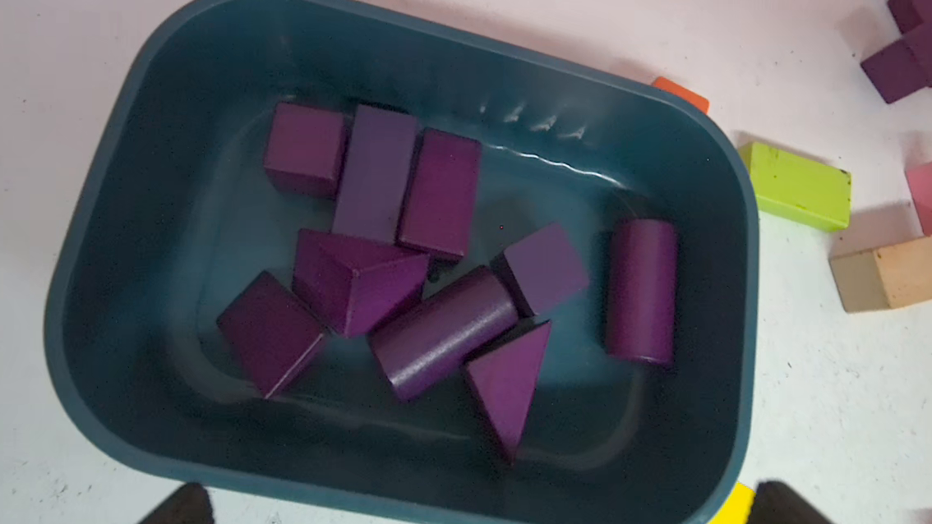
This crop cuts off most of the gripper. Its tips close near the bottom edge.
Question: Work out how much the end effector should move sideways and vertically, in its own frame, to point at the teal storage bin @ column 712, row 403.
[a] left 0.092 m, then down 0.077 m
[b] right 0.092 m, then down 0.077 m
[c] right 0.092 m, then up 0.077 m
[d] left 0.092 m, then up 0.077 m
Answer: [b] right 0.092 m, then down 0.077 m

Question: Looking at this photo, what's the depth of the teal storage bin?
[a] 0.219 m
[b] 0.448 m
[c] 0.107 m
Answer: [a] 0.219 m

